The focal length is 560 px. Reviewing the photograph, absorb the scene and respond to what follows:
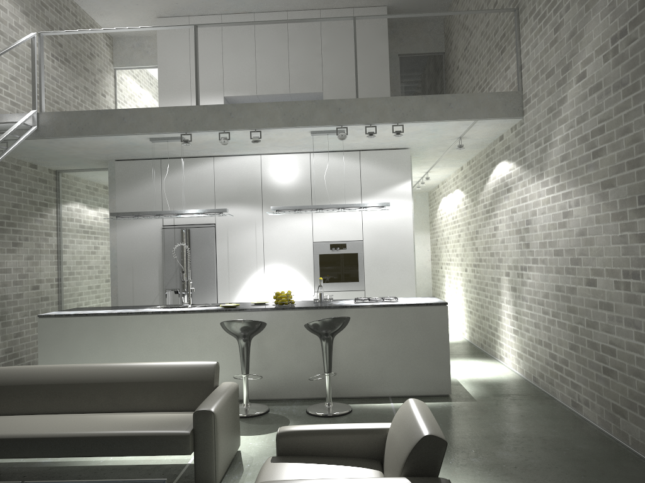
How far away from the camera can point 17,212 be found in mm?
7626

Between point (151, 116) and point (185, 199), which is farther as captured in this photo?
point (185, 199)

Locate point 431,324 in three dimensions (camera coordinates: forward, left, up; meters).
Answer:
(5.86, -1.14, -0.88)

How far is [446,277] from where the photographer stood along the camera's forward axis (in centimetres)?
1139

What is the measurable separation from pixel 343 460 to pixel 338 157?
17.8 feet

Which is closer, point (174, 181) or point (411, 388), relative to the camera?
point (411, 388)

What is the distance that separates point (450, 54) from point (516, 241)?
4.91 meters

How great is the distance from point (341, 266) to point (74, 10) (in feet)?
21.0

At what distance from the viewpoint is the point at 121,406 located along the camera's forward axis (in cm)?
420

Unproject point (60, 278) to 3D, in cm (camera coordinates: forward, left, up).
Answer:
(863, 404, -58)

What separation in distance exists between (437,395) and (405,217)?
9.04 ft

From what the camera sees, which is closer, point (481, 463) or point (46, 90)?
point (481, 463)

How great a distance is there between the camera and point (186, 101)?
10.1 metres

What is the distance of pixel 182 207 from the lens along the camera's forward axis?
7930 millimetres

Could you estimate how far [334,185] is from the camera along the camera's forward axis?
785 cm

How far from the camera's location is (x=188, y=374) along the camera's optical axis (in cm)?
426

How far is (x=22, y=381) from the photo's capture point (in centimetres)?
430

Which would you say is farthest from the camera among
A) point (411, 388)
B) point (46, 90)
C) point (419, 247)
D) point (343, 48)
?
point (419, 247)

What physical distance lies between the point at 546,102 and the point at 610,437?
125 inches

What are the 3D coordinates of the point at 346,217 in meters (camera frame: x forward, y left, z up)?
(7.83, -0.33, 0.33)

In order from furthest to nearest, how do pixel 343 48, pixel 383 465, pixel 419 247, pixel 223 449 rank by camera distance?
pixel 419 247
pixel 343 48
pixel 223 449
pixel 383 465

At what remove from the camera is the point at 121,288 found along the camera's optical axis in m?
7.93

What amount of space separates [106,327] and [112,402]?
196 centimetres
